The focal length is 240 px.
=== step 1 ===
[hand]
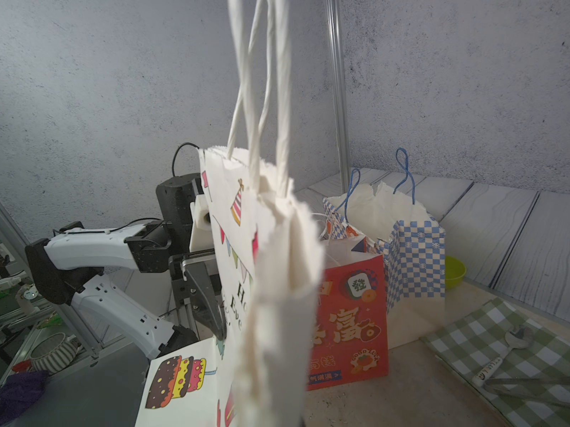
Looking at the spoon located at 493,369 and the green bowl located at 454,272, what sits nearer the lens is the spoon.
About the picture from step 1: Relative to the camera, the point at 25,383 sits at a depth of 0.551 m.
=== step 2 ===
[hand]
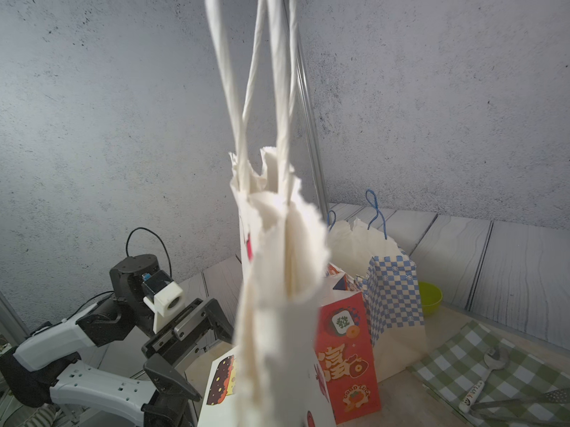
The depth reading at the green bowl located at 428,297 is 0.679 m.
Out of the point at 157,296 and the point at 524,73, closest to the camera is the point at 157,296.
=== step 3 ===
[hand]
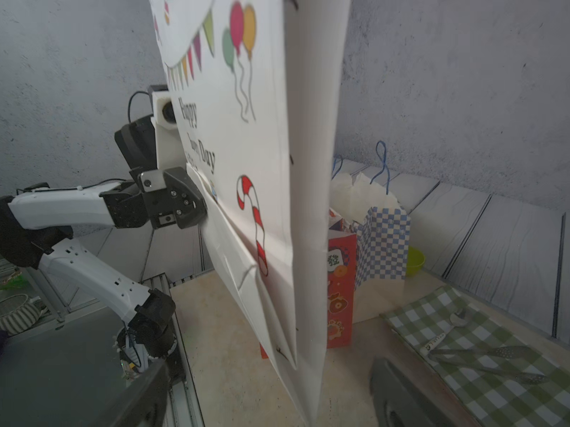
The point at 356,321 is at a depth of 0.572 m.
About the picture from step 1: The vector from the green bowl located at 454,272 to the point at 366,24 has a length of 0.667 m.
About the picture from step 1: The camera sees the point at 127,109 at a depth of 0.571 m.
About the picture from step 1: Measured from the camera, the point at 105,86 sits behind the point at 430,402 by 0.121 m.
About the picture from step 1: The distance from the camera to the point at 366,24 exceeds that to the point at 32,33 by 0.236 m.
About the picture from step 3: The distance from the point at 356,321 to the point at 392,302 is 0.097 m.
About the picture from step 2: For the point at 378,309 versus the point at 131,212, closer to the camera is the point at 378,309.
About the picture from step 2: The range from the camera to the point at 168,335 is 0.314 m.
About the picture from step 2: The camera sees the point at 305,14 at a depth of 0.768 m.
